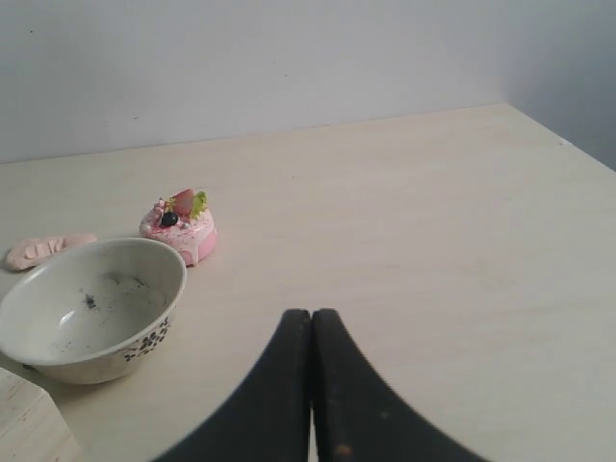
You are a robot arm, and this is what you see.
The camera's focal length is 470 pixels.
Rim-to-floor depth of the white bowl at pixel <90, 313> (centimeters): 4.6
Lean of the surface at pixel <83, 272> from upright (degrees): 19
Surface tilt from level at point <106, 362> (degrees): 71
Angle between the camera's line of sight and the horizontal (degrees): 35
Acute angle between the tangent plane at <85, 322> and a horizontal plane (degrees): 17
